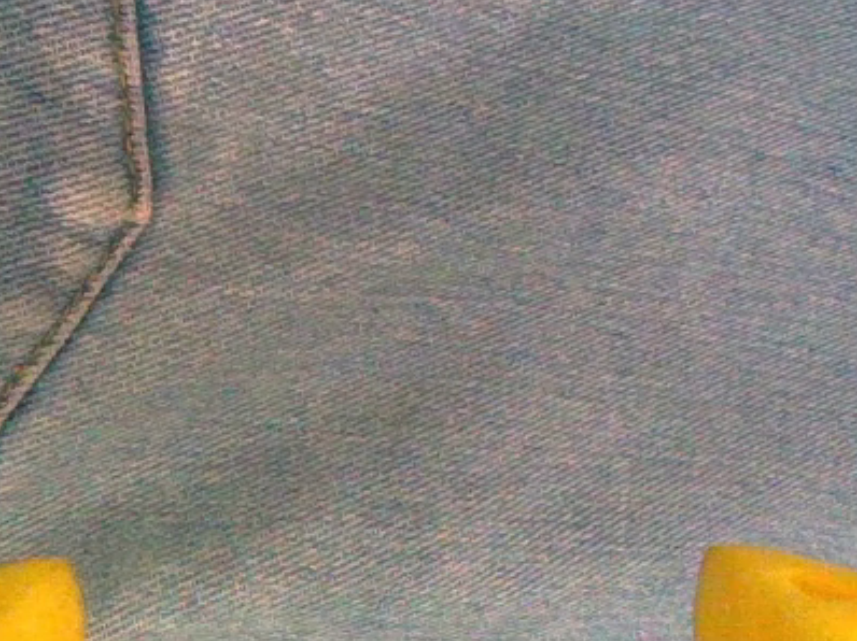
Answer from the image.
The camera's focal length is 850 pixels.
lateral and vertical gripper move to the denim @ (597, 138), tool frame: Right: 3.7 cm; up: 3.1 cm.
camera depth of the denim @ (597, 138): 14.6 cm.
